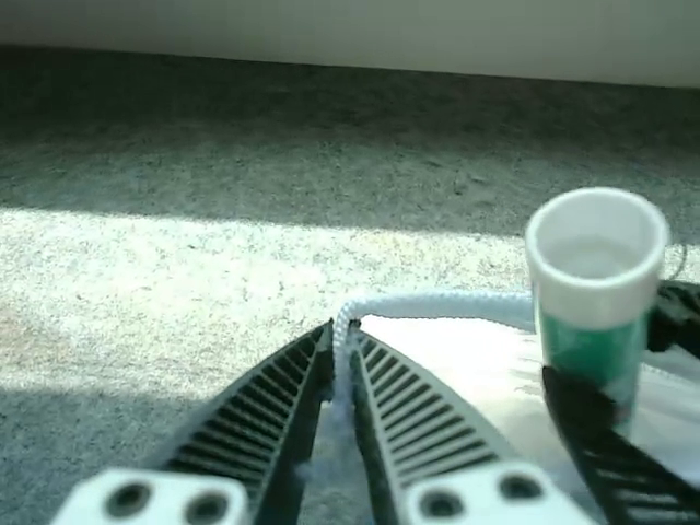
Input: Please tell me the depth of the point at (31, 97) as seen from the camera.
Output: 14.6in or so.
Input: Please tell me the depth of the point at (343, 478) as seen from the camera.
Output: 10.3in or so.
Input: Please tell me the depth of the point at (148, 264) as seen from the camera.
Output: 12.4in or so.
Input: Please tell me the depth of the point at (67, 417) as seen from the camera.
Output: 10.5in or so.
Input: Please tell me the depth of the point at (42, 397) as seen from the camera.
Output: 10.6in or so.
